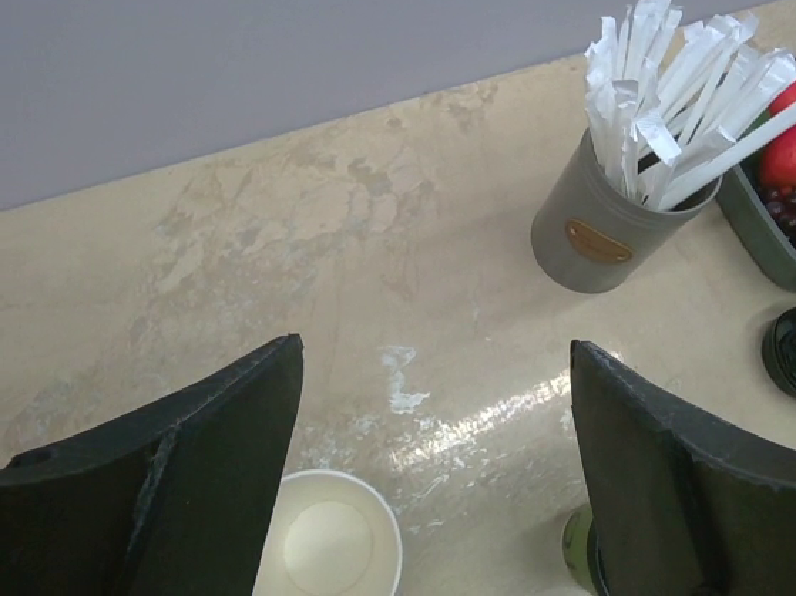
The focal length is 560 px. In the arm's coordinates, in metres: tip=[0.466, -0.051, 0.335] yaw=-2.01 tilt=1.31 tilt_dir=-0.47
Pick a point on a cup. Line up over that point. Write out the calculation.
Cup: pixel (593, 233)
Where the gripper would land: (402, 471)
Offset right in the image ≈ 0.136 m
Offset up in the image ≈ 0.165 m
Image right, in the arm's axes = (cos(yaw), sin(yaw)) = (cos(-2.01), sin(-2.01)) = (-0.425, -0.905)
Image up, in the arm's axes = (-sin(yaw), cos(yaw)) = (0.905, -0.425)
Move = offset right * image right + offset up * image up = 0.136 * (-0.425, -0.905) + 0.165 * (0.905, -0.425) = (0.092, -0.193) m
Target = tip + move = (0.466, -0.051) + (0.092, -0.193) = (0.558, -0.244) m
Length of the move = sqrt(0.092^2 + (-0.193)^2) = 0.214 m
Lined up to begin with (within 0.02 m)? 0.214 >= 0.02, so no
